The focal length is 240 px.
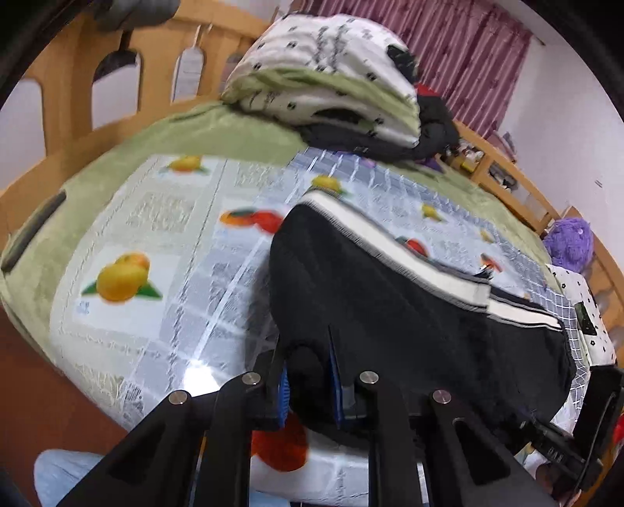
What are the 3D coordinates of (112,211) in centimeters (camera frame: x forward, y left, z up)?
(21.4, 24.0, 7.3)

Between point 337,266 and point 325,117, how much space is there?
0.563 m

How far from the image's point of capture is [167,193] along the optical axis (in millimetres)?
270

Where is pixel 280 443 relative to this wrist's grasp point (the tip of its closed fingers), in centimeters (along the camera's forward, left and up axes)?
(0.7, 1.9, -8.8)

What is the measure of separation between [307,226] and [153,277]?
0.149 meters

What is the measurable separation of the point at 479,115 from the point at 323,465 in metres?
2.855

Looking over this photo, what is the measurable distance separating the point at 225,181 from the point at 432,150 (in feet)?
2.225

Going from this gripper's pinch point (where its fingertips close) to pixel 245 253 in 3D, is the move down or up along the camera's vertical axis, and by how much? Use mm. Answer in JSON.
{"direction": "up", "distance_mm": 53}

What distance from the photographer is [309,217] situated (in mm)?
215

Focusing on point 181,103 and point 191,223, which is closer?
point 191,223

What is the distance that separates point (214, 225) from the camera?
10.16 inches

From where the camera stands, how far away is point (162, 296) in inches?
7.02

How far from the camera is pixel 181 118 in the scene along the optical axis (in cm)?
45.8

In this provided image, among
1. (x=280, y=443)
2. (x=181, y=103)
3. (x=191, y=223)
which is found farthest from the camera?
(x=181, y=103)

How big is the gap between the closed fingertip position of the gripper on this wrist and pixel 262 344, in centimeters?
6.7

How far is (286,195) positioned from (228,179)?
0.093m

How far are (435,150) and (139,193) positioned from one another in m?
0.821

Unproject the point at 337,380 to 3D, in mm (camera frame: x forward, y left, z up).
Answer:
(79, -11, -39)

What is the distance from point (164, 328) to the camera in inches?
6.34

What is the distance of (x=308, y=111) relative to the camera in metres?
0.556

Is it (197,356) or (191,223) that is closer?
(197,356)

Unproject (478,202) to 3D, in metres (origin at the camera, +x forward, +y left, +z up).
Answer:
(0.782, -0.704, 0.285)

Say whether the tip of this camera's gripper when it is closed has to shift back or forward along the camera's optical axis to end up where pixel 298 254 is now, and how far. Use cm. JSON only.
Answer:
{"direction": "forward", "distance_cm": 5.2}

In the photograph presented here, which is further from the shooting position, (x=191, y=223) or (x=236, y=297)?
(x=191, y=223)

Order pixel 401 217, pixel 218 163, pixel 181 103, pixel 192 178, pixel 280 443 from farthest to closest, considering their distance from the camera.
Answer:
pixel 181 103, pixel 401 217, pixel 218 163, pixel 192 178, pixel 280 443

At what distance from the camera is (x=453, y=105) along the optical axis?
5.277 feet

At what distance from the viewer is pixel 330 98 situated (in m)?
0.516
